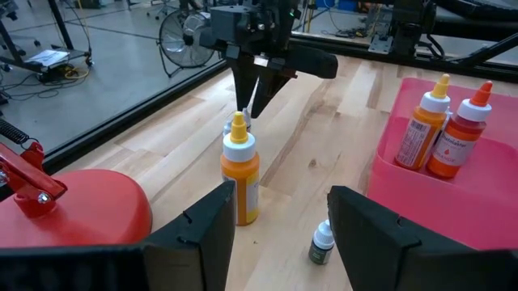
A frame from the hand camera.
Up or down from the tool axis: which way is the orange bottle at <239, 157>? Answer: down
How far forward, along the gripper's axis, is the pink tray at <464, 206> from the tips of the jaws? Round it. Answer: 11 cm
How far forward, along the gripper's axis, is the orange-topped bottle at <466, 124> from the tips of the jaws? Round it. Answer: 19 cm
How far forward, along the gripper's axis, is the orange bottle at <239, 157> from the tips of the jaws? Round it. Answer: 11 cm
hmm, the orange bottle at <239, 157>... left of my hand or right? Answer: left
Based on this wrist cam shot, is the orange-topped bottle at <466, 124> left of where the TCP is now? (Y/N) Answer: N
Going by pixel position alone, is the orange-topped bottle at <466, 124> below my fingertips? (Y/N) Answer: N
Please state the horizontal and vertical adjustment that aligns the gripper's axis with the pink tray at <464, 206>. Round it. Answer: right: 18 cm, down: 8 cm
